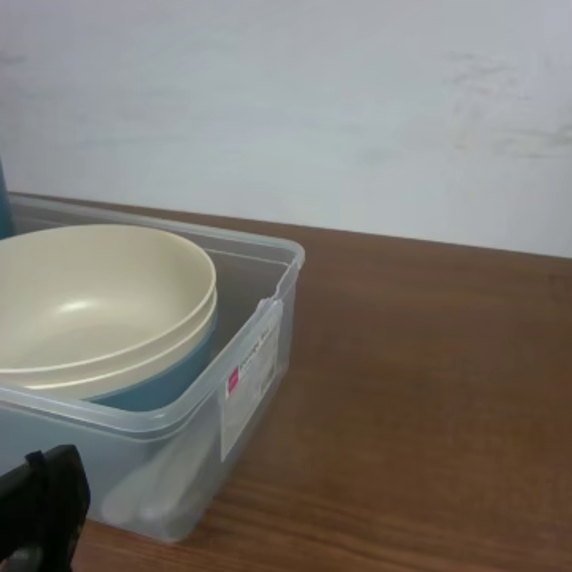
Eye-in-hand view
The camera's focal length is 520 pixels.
**Question:** Does the TCP fall short of the bowl seen at (56, 302) after 0.4m along its heading? Return a boolean.
**Answer:** false

**Question:** Does the bowl seen at (56, 302) sit on the left-hand side of the gripper in this picture? Return a boolean.
**Answer:** true

